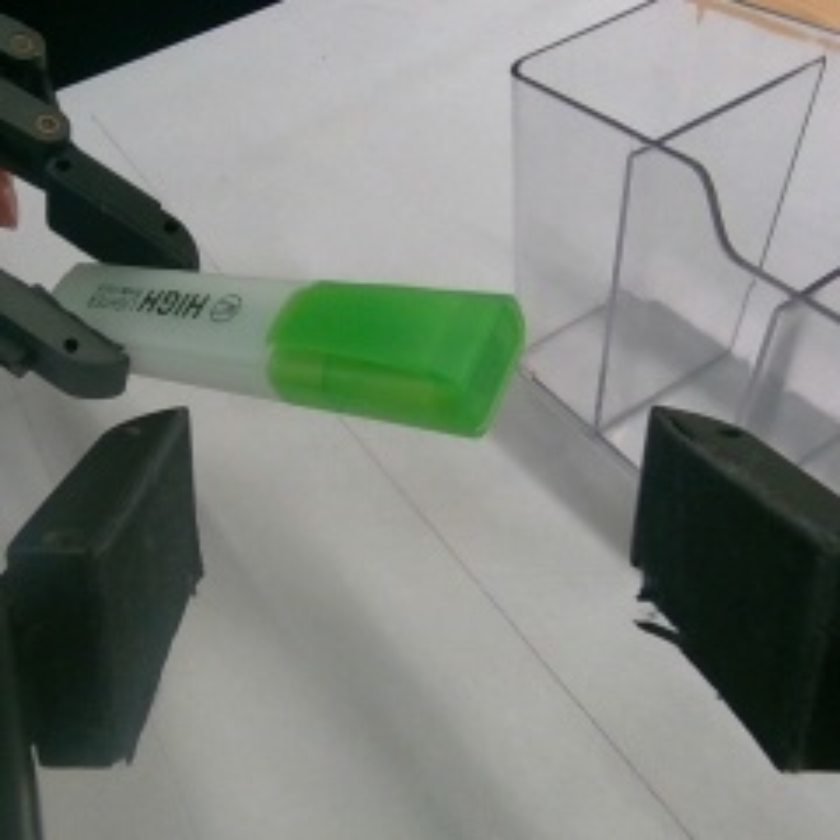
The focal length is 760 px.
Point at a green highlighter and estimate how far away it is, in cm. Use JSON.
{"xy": [397, 355], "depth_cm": 12.7}
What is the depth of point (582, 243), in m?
0.19
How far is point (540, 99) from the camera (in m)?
0.17
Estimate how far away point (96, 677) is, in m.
0.07
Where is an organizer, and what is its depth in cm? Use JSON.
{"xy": [806, 204], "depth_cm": 19.4}
